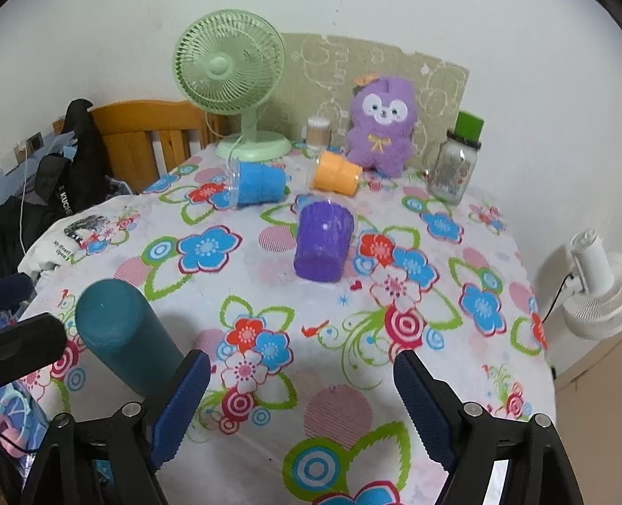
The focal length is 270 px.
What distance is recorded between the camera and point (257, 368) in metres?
0.224

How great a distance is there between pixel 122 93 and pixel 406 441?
1.101 metres

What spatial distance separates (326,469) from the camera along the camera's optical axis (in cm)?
16.2

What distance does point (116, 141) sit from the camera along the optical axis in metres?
0.736

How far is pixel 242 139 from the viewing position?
55.7 cm

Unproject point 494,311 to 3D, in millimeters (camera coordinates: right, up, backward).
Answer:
(247, -72, -297)

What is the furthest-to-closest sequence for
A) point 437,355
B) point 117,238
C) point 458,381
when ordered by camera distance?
point 117,238 → point 437,355 → point 458,381

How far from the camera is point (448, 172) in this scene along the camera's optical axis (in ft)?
1.496

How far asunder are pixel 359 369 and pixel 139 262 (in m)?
0.299

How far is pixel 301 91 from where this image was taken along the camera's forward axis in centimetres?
56.9

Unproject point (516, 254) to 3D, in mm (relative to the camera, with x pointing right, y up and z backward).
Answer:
(384, 8, -402)

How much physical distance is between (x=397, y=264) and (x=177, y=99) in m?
0.740

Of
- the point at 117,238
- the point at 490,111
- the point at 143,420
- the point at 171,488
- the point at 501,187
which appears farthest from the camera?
the point at 501,187

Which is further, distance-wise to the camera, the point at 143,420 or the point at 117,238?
the point at 117,238

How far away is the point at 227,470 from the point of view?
15.2 cm

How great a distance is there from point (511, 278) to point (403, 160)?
0.314 m

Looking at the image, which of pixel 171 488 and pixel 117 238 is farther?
pixel 117 238

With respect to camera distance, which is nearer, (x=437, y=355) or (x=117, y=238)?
(x=437, y=355)

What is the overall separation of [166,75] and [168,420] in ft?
2.824

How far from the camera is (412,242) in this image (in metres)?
0.382

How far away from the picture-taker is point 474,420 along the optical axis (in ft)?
0.196

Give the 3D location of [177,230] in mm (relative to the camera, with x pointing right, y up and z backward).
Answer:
(-192, 36, -360)

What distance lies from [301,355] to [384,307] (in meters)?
0.110
